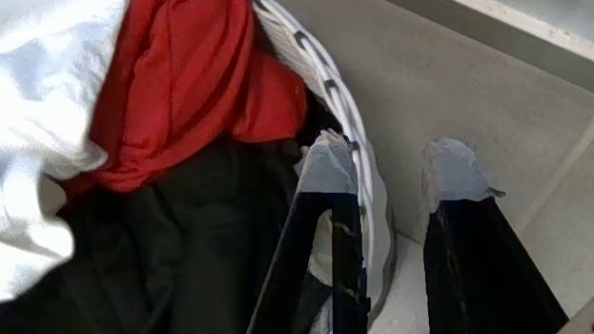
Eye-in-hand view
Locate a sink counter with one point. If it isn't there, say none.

none

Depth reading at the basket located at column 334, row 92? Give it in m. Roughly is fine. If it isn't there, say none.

0.36 m.

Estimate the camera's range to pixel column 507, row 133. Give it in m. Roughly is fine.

0.67 m.

